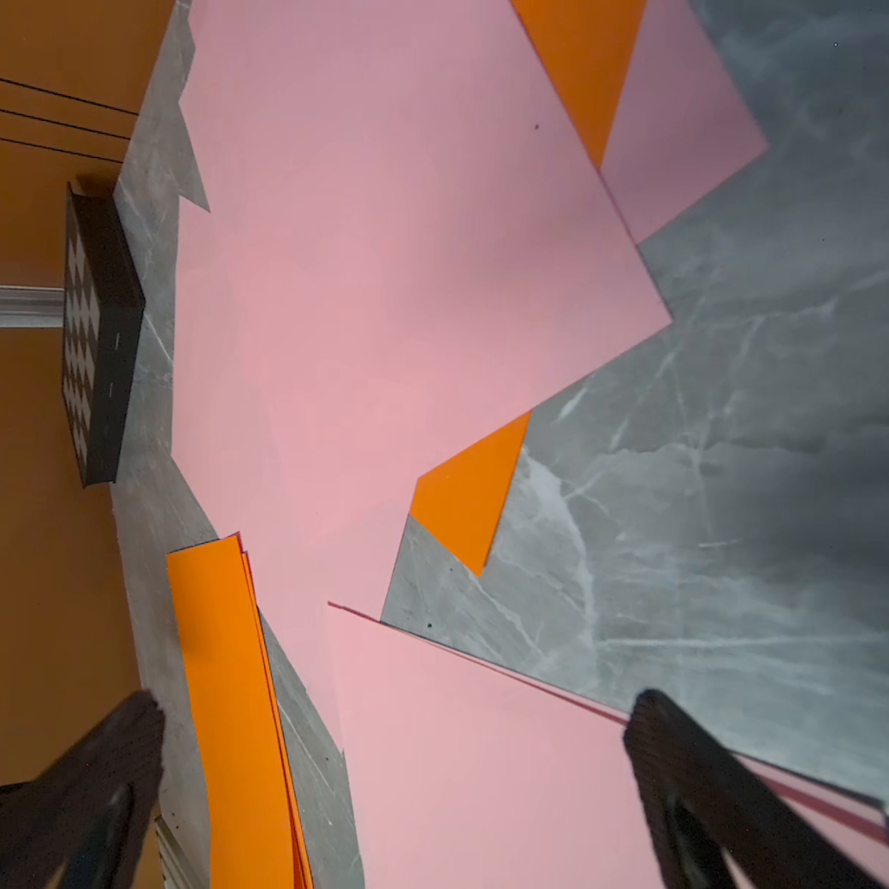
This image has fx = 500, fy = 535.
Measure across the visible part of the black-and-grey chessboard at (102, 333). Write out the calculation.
Physical span ≈ 33.5 cm
Opposite edges: (99, 484), (106, 193)
Span in pixels = √((106 - 99)² + (484 - 193)²) = 291 px
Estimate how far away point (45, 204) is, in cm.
54.4
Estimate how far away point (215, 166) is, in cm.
31.6
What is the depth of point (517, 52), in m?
0.146
